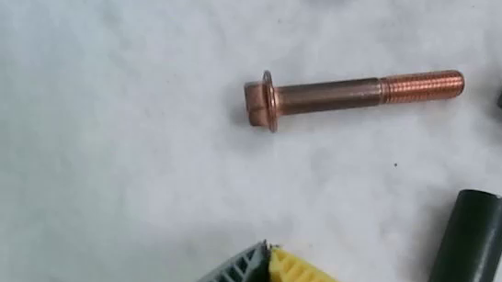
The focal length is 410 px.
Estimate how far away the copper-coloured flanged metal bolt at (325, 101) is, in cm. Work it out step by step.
Actual size ~ 6.1 cm
Opposite edges: (246, 102), (427, 100)
Size in pixels = sqrt((427 - 246)**2 + (102 - 100)**2) = 181 px
Distance from the camera = focal length * actual size / size in pixels = 410 * 6.1 / 181 = 13.8 cm
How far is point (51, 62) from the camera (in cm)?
15.6
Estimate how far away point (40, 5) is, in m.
0.161
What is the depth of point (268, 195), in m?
0.143
